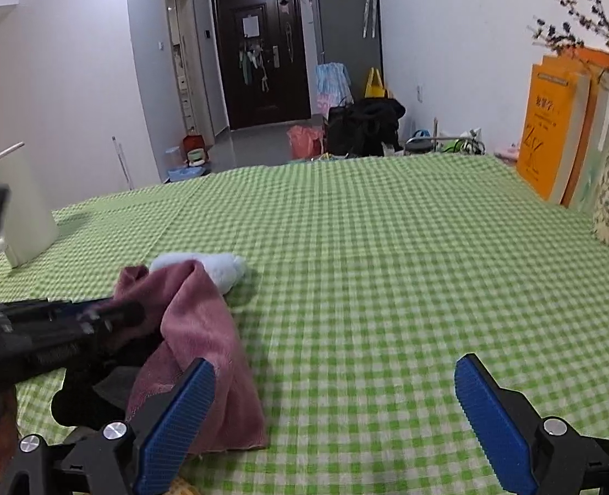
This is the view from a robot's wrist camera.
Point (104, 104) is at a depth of 231.7 cm.
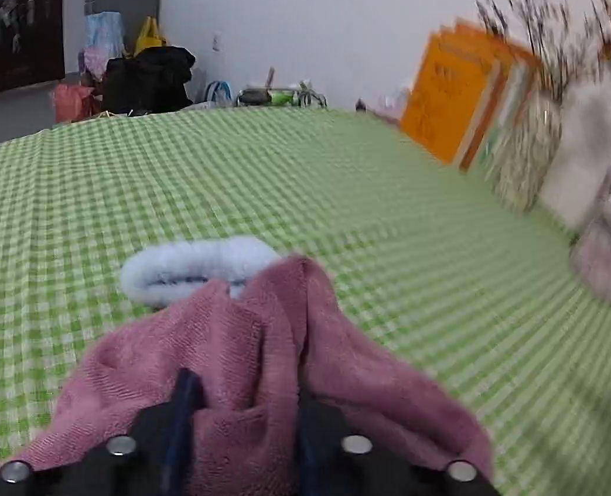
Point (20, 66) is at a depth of 274.9 cm.
